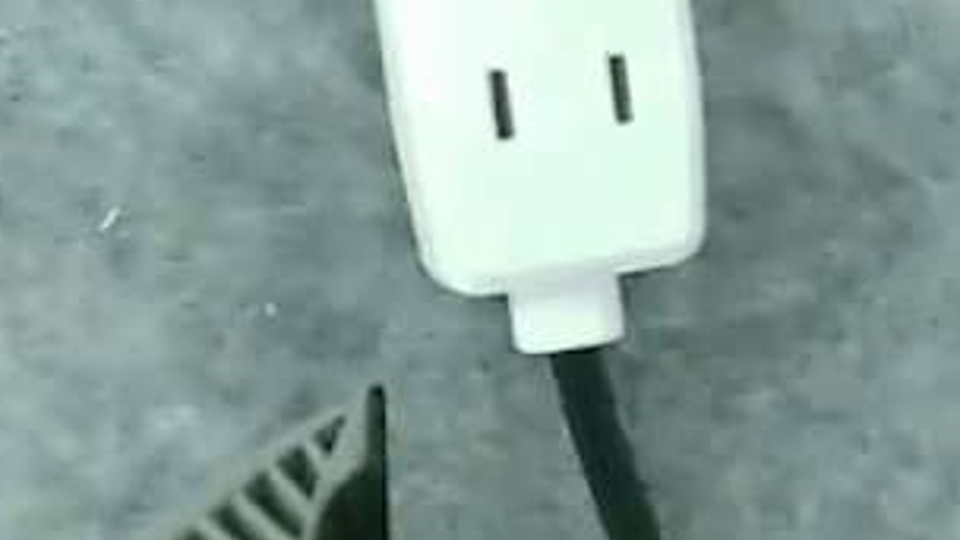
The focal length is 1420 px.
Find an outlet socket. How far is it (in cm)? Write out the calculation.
Pixel: (532, 33)
Opposite edges: (386, 84), (696, 44)
Size in the image = sqrt((696 - 386)^2 + (84 - 44)^2) = 313 px
Real size: about 3.1 cm
Distance from the camera = focal length * real size / size in the image = 1420 * 3.1 / 313 = 14.1 cm
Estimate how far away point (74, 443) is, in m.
0.150
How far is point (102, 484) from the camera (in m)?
0.151
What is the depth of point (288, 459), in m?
0.115
